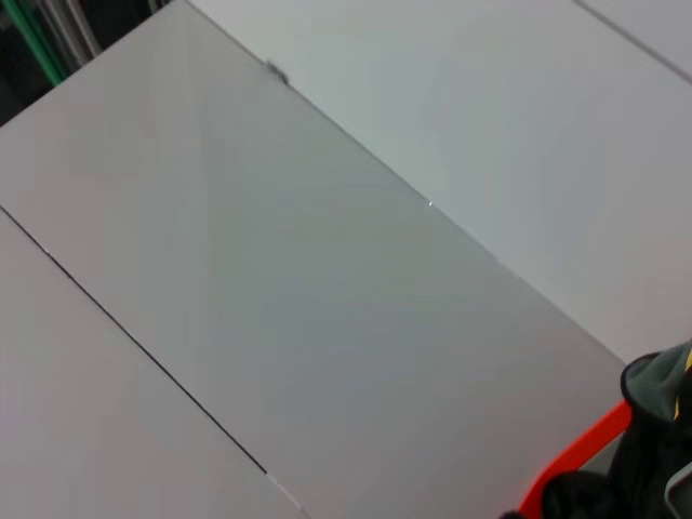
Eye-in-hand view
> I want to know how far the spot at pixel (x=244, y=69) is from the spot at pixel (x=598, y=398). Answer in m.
Roughly 0.674 m in a straight line.
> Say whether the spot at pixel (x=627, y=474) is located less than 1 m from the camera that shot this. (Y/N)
Y.
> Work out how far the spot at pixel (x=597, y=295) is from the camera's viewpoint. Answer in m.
Around 0.750 m.
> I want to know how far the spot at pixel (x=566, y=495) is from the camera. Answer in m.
Depth: 0.702 m.
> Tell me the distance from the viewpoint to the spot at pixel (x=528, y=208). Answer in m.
Somewhere near 0.742 m.
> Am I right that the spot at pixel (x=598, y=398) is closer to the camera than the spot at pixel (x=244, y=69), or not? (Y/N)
Y.
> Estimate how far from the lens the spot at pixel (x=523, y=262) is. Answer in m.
About 0.816 m.
